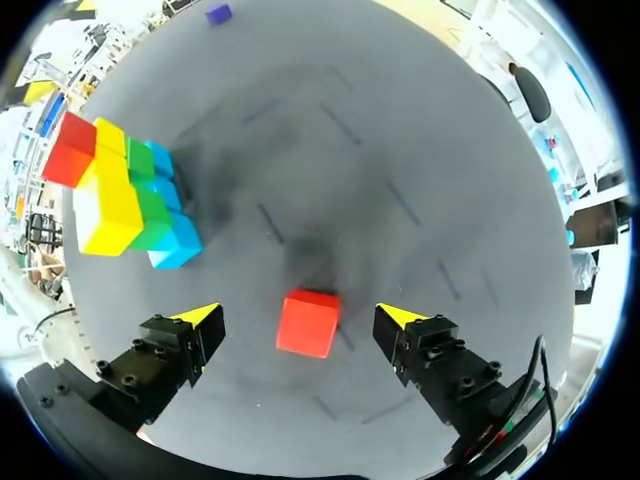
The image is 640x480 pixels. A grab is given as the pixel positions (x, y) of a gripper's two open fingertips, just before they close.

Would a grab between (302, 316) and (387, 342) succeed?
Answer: No

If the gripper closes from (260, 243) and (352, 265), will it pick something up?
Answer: No

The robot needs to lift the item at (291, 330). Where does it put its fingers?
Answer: [[271, 307], [351, 325]]

